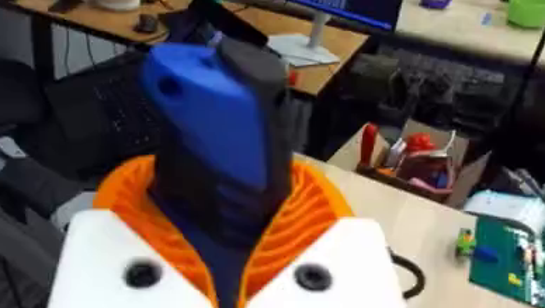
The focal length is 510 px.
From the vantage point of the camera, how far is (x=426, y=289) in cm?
72.7

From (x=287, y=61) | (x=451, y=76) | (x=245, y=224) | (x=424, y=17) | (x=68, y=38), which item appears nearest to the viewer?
(x=245, y=224)

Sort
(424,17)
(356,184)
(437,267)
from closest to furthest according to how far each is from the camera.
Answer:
(437,267), (356,184), (424,17)

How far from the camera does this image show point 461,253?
0.785 metres

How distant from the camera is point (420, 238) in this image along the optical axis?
0.815 meters

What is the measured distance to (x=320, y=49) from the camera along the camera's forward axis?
5.648ft

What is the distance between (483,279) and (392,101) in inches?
83.26

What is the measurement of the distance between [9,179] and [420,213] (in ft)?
2.075

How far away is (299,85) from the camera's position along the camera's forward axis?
1487 mm

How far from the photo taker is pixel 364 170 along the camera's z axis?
42.60 inches

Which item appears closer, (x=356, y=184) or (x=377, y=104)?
(x=356, y=184)

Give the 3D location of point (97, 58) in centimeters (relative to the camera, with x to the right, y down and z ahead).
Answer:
(-103.1, -56.4, 291.8)

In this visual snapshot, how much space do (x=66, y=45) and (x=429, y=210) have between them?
2364mm

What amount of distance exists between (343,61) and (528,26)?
1.080 meters

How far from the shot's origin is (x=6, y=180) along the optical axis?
47.9 centimetres

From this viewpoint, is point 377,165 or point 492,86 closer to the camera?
point 377,165

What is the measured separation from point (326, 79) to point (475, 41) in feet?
2.671

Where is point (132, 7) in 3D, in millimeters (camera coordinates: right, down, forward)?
(-521, -547, 1853)

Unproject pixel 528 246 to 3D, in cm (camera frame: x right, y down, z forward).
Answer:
(38.0, 13.8, 82.7)

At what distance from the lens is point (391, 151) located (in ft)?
3.813

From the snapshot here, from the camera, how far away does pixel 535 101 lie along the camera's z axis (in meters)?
2.463

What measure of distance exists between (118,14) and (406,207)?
4.443 feet

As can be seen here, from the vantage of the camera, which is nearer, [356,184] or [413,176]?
[356,184]
